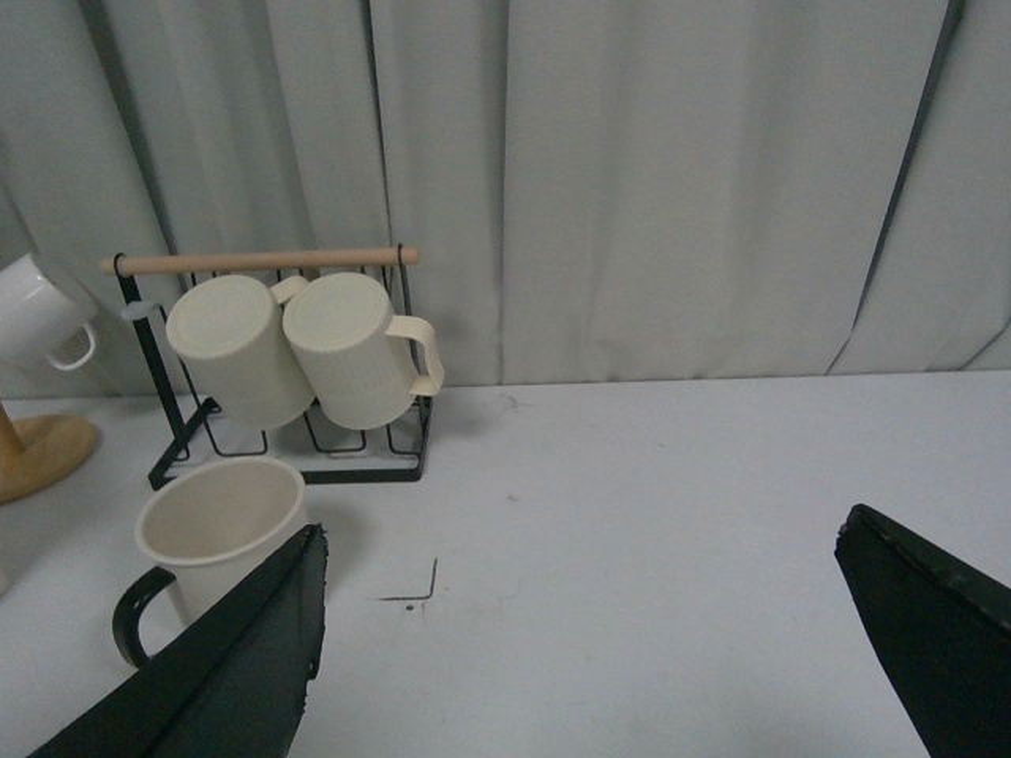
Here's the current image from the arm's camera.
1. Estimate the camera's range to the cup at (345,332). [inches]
Approx. 17 inches.
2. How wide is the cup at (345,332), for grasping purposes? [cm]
Approx. 9 centimeters.
